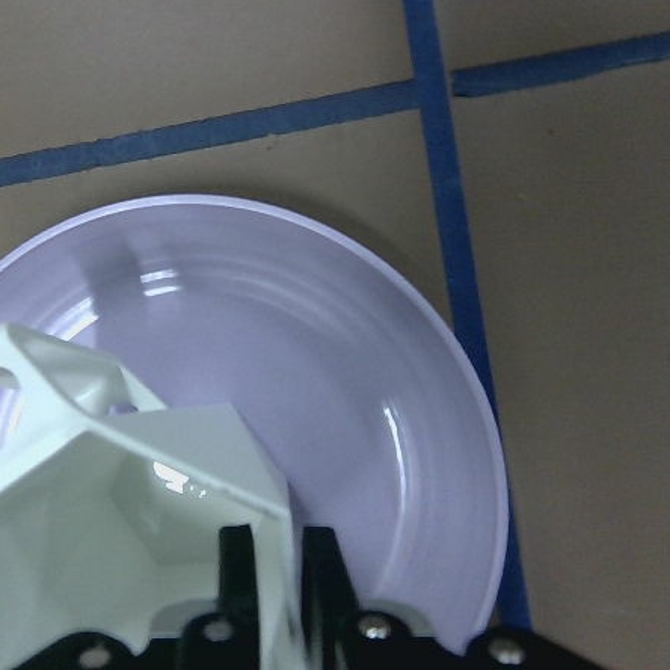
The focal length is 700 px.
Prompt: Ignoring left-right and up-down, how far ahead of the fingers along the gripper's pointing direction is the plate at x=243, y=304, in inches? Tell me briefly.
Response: Still 3.1 inches.

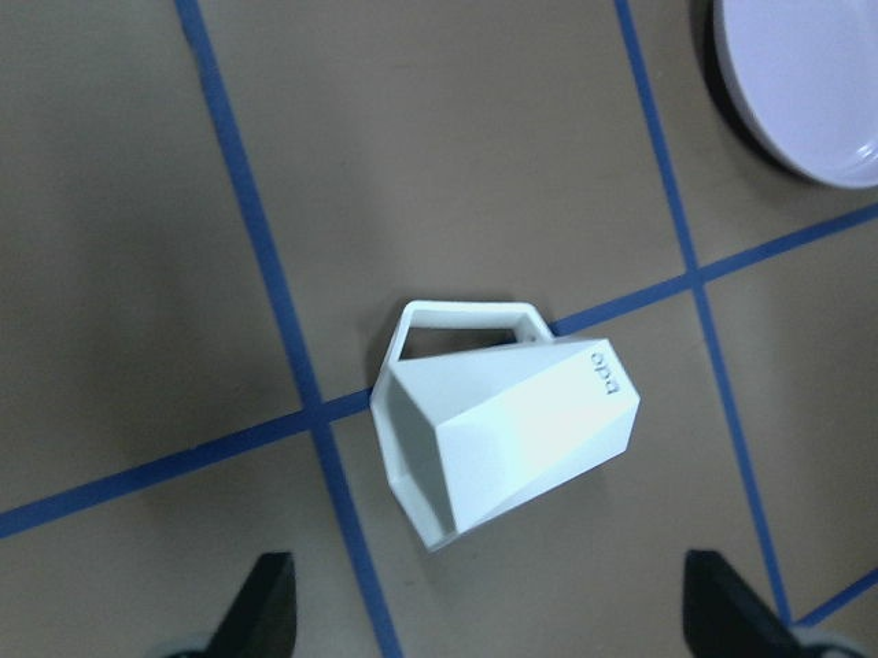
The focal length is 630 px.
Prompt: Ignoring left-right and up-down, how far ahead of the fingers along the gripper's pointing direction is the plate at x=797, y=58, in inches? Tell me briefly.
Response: Still 10.8 inches.

